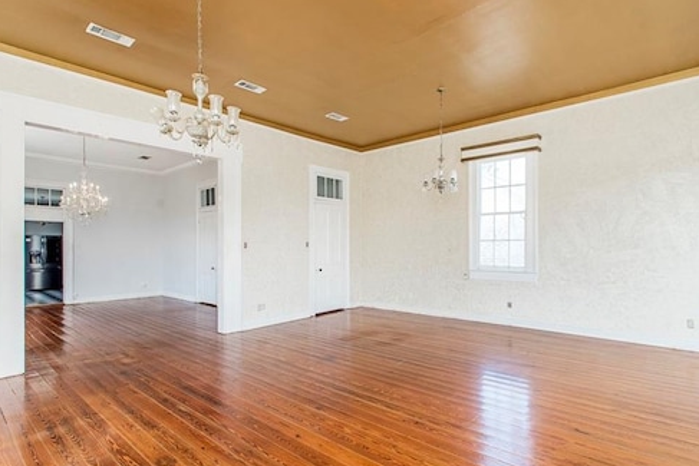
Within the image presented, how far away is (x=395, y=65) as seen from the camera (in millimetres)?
4403

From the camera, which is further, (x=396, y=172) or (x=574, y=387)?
(x=396, y=172)

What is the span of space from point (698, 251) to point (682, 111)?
169 centimetres

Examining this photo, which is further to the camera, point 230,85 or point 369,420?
point 230,85

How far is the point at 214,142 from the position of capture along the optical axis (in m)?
5.71

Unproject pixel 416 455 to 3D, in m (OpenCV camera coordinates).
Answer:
(0.42, 1.38, 2.37)

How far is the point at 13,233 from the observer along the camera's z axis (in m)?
4.04

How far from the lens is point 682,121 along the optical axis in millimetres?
4639

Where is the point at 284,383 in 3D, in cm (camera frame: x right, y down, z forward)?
(-60, 142, 367)

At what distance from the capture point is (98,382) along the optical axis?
12.4ft

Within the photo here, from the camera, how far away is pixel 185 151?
5363mm

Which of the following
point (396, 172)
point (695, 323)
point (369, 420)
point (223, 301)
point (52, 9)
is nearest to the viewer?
point (369, 420)

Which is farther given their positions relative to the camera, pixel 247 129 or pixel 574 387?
pixel 247 129

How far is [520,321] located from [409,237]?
2.46 meters

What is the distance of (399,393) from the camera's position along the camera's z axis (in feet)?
11.1

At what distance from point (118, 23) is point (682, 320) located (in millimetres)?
6809

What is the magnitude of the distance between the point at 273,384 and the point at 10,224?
3.11 m

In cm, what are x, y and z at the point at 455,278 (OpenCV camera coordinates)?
(184, 80, 666)

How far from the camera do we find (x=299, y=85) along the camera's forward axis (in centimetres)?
497

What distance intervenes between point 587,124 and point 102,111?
20.3 ft

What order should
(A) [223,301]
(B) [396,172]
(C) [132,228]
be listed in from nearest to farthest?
(A) [223,301]
(B) [396,172]
(C) [132,228]

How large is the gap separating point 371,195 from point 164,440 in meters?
6.11

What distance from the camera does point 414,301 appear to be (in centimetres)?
727
